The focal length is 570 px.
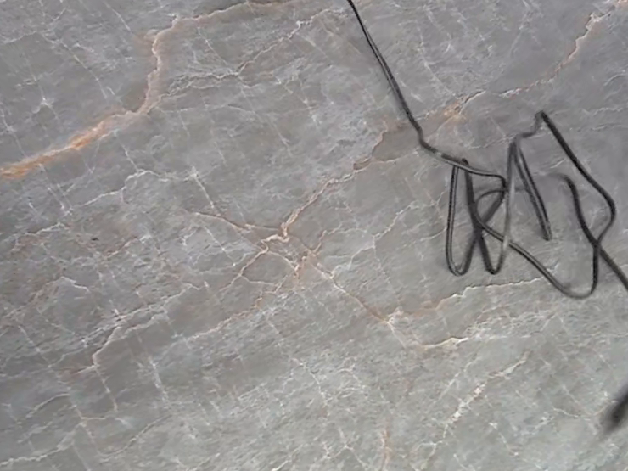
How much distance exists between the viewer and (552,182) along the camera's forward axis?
0.338 m

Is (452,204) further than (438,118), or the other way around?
(438,118)

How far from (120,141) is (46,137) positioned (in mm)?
35

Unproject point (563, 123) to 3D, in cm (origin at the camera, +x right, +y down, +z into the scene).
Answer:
(14.7, -5.9, 35.6)

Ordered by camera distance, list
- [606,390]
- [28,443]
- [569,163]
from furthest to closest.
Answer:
[569,163] → [606,390] → [28,443]

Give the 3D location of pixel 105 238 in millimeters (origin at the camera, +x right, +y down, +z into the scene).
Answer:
(-98, 3, 271)

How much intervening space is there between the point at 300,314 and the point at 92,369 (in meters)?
0.098

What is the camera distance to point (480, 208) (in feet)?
1.053

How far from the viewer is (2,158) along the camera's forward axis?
27.6cm

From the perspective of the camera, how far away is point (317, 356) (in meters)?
0.269

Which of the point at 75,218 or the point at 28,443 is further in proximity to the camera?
the point at 75,218

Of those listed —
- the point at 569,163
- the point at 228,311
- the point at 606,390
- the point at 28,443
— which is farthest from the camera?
the point at 569,163

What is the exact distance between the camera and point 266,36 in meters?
0.336

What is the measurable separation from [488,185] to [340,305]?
4.38 inches

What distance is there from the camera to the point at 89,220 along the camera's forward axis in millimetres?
273

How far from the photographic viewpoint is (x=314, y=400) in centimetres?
26.1

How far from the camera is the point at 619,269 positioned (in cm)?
32.4

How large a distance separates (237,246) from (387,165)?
94 mm

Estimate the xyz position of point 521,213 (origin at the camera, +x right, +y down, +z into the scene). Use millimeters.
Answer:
(115, -9, 325)

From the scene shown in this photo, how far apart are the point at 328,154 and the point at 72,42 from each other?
0.142 meters

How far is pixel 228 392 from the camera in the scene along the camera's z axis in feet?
0.833

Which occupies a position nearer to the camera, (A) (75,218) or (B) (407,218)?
(A) (75,218)
